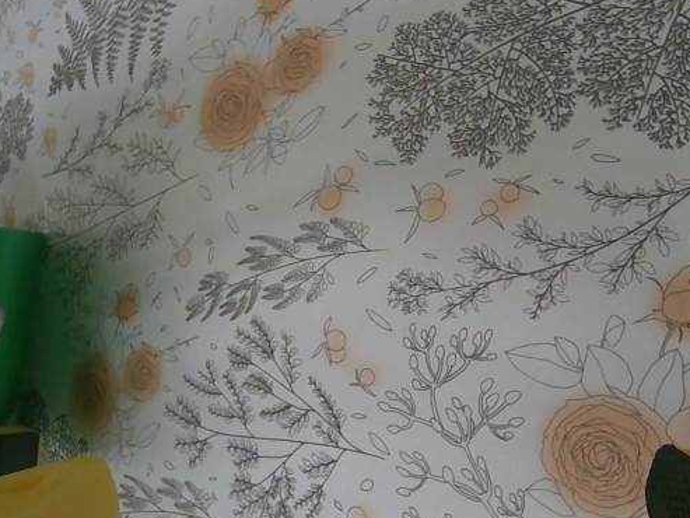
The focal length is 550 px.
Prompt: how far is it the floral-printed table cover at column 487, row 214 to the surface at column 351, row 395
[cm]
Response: about 8.9 centimetres

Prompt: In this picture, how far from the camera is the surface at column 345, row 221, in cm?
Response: about 22.9 centimetres

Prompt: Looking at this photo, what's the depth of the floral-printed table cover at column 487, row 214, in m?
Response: about 0.196 metres

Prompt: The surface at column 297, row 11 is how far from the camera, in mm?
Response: about 255 millimetres

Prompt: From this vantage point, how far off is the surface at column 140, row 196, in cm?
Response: about 30.1 centimetres

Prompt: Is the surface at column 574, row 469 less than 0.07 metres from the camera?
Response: no

